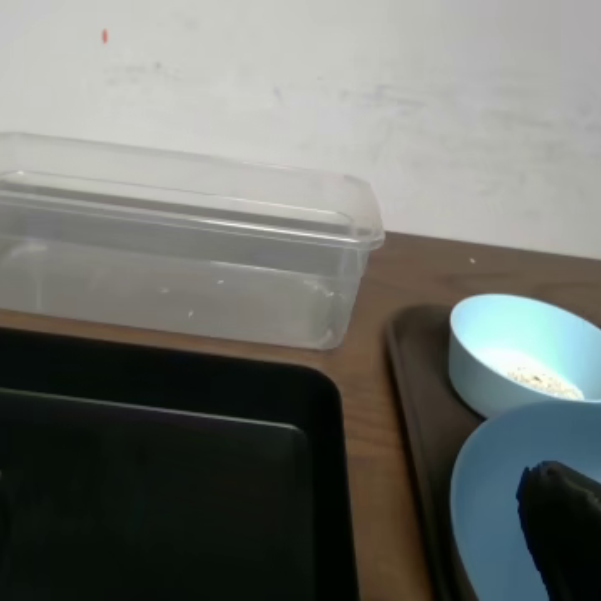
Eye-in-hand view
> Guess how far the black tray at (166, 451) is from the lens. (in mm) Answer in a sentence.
The distance from the camera to the black tray at (166, 451) comes out to 304mm.
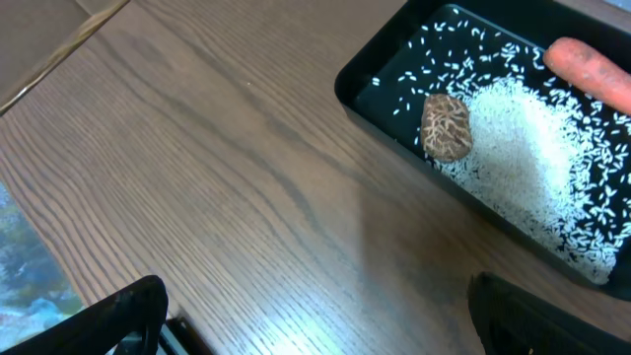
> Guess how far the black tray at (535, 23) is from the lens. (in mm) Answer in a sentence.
The distance from the camera to the black tray at (535, 23) comes out to 286mm.
